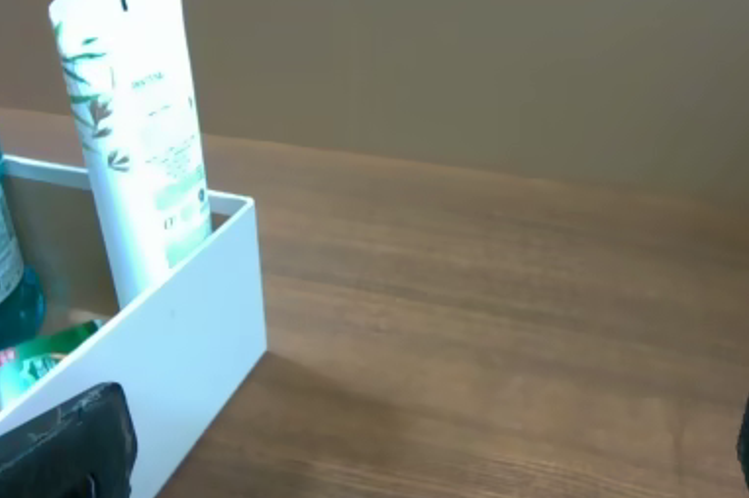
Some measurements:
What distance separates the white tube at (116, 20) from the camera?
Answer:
256 millimetres
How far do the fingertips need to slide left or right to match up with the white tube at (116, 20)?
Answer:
137 millimetres left
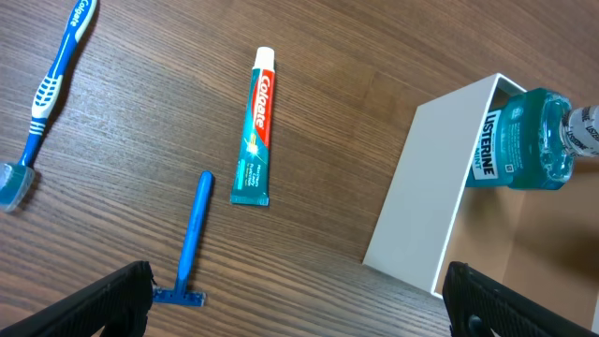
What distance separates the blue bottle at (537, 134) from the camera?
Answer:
211 millimetres
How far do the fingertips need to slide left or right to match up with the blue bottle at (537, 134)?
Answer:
167 millimetres right
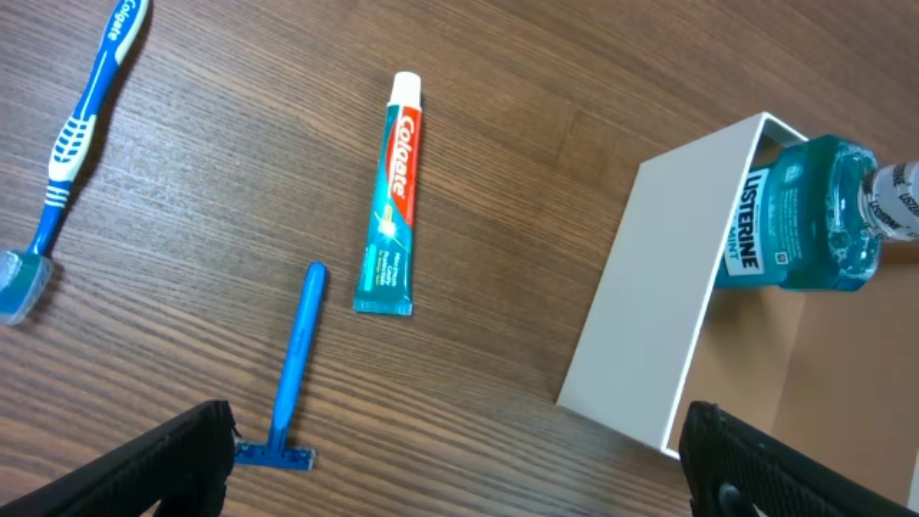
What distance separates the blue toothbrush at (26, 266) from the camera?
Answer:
221 millimetres
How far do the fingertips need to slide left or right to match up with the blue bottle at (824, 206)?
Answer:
167 millimetres right
